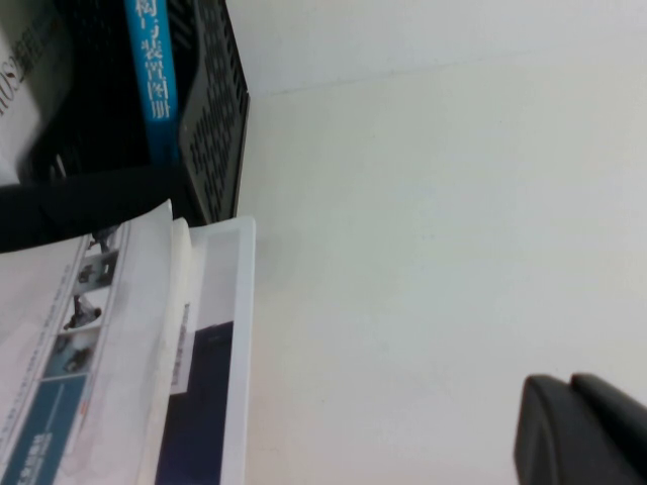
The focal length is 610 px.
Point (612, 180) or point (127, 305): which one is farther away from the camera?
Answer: Point (612, 180)
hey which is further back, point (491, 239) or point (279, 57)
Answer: Point (279, 57)
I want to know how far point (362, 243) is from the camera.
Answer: 39.9 centimeters
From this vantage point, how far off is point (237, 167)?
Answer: 48.4 centimeters
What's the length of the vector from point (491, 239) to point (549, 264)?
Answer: 3.8 centimeters
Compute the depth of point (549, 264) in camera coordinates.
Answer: 35.9 centimeters
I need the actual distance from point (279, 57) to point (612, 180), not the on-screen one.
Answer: 30.5 centimeters
